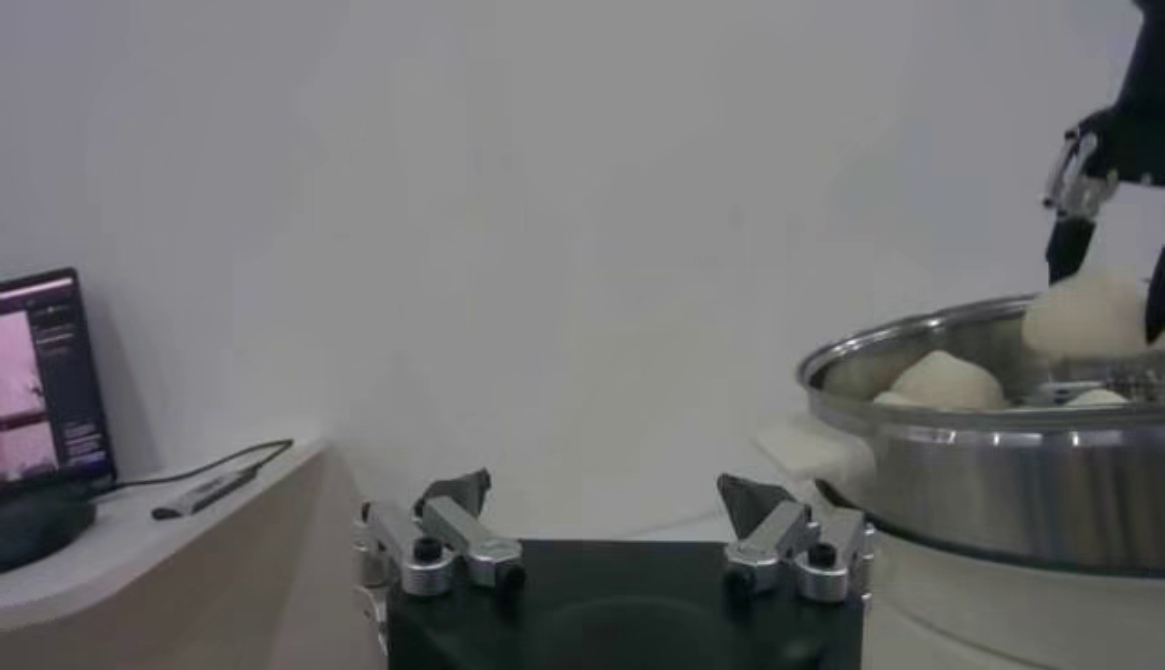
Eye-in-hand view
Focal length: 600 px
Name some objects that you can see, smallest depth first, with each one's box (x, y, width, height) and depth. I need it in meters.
stainless steel steamer pot: [797, 297, 368, 278], 0.246 m
black laptop: [0, 269, 115, 235], 0.692 m

